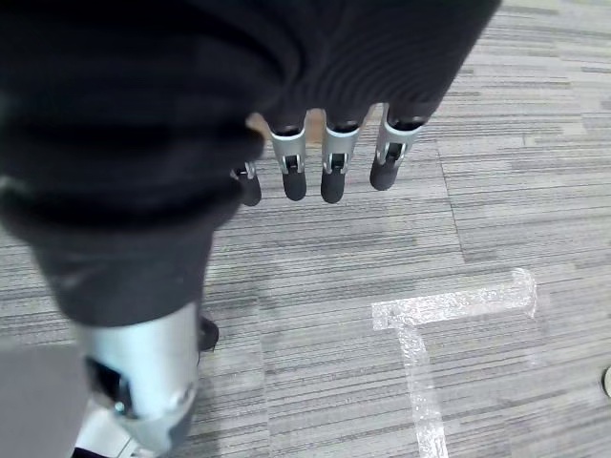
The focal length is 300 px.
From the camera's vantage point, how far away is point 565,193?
2.274 ft

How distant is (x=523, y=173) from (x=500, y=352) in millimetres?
411

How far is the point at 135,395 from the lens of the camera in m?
0.10

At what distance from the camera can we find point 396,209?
0.65 m

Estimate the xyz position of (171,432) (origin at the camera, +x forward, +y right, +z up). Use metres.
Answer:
(0.130, -0.051, -0.081)

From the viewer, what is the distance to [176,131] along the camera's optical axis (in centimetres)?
5.5

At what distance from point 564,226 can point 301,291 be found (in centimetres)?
62.0

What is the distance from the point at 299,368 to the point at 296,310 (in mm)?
102

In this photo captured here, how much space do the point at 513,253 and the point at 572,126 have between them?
0.38 metres

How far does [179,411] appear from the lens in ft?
0.40

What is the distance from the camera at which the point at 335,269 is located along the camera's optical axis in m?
0.60

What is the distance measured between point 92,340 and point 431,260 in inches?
25.95

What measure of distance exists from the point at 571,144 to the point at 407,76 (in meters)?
0.93

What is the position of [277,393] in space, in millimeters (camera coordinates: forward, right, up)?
(533, -22, -262)

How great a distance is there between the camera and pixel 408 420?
1.786 ft

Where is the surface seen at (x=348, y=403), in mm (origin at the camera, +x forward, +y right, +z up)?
(542, 106, -284)

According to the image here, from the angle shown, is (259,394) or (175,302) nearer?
(175,302)

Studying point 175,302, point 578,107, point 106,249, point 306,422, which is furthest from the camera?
point 578,107

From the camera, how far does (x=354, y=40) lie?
66mm

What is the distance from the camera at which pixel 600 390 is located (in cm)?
59.8

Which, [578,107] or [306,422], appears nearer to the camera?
[306,422]

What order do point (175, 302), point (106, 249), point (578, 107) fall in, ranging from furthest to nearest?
point (578, 107), point (175, 302), point (106, 249)

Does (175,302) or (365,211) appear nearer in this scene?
(175,302)
